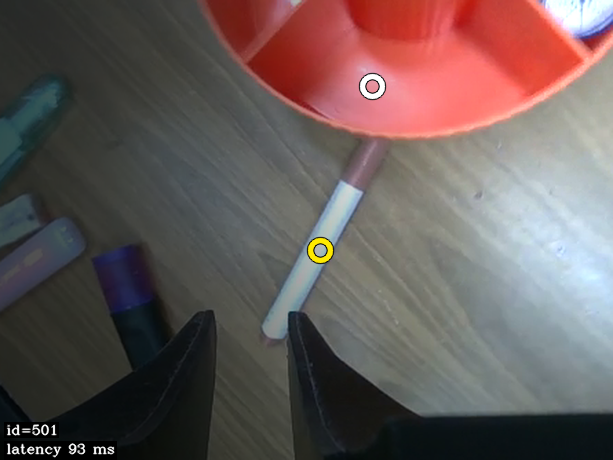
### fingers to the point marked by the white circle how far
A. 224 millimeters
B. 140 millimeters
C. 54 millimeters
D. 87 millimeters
B

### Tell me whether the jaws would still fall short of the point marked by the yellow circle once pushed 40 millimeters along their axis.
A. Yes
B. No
A

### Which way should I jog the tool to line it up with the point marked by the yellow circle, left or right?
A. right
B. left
A

